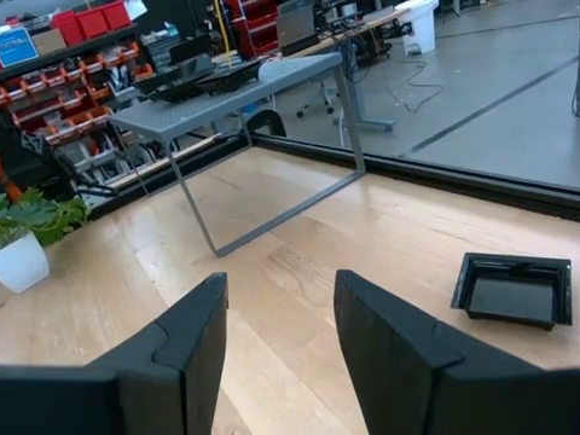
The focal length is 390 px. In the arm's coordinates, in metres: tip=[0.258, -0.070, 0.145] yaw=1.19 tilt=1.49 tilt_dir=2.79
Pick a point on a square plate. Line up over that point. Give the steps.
Square plate: pixel (512, 291)
Where the gripper would land: below the picture
Offset right in the picture ≈ 0.133 m
Offset up in the picture ≈ 0.128 m
Picture right, in the arm's axes = (cos(yaw), sin(yaw)) = (cos(1.19), sin(1.19)) = (0.372, 0.928)
Picture up, in the arm's axes = (-sin(yaw), cos(yaw)) = (-0.928, 0.372)
Move = offset right × picture right + offset up × picture up = 0.133 × (0.372, 0.928) + 0.128 × (-0.928, 0.372) = (-0.069, 0.171) m
New position = tip + move = (0.258, -0.070) + (-0.069, 0.171) = (0.189, 0.101) m
Distance to move = √((-0.069)² + 0.171²) = 0.184 m
Already lined up (within 0.02 m)? 0.184 ≥ 0.02, so no
